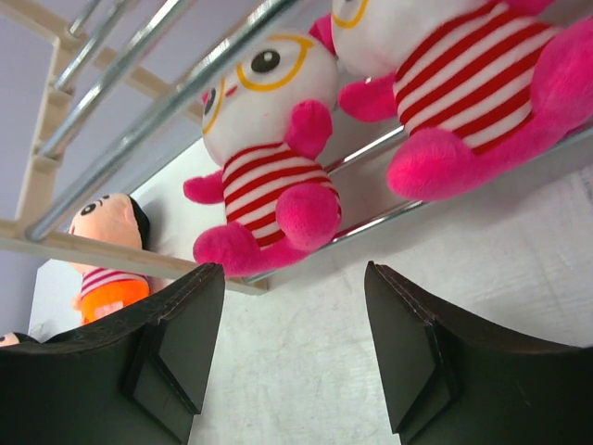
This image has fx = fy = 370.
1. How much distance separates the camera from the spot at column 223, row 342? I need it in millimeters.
352 mm
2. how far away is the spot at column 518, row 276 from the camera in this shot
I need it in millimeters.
212 mm
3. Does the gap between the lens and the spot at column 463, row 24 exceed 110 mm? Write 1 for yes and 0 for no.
1
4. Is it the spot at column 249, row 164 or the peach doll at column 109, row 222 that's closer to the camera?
The spot at column 249, row 164
